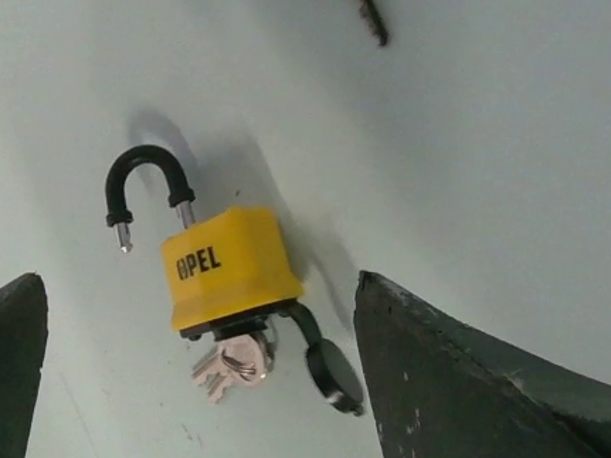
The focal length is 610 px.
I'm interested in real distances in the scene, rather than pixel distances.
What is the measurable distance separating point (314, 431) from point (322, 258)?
2.47 inches

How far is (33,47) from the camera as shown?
0.934ft

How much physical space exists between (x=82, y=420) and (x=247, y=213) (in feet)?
0.532

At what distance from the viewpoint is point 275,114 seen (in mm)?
216

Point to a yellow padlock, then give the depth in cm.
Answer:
[230, 263], 19.9 cm

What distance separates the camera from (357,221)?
0.671 ft

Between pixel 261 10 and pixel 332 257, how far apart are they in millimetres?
90

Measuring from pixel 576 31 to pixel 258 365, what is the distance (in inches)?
5.41

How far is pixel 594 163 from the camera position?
16.9cm

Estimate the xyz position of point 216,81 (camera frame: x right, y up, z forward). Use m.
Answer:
(-0.034, 0.056, 0.228)

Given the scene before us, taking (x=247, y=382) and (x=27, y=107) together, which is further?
(x=27, y=107)

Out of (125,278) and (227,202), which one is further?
(125,278)

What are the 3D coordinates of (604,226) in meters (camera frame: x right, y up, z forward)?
(0.075, 0.001, 0.169)

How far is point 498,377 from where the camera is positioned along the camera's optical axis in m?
0.089

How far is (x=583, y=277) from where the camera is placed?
0.173 metres

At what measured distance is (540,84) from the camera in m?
0.173

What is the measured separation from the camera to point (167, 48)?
239mm
